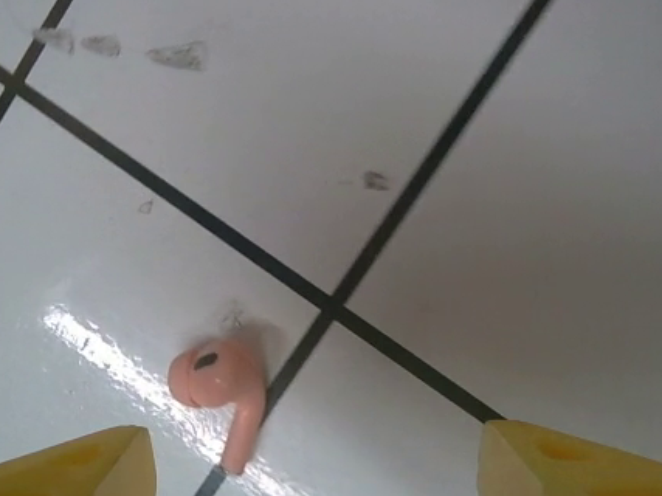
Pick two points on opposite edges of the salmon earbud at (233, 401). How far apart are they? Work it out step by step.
Actual size ≈ 2.5 cm
Endpoints: (195, 347), (257, 435)
Size in the image = sqrt((257 - 195)^2 + (435 - 347)^2) = 108 px
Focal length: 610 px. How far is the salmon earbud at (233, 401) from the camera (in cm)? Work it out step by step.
Depth = focal length * actual size / size in the image = 610 * 2.5 / 108 = 14.1 cm
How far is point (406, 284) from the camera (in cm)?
14.1
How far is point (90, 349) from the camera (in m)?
0.155
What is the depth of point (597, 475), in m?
0.071
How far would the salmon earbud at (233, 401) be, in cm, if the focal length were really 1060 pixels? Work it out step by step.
Depth = focal length * actual size / size in the image = 1060 * 2.5 / 108 = 24.5 cm
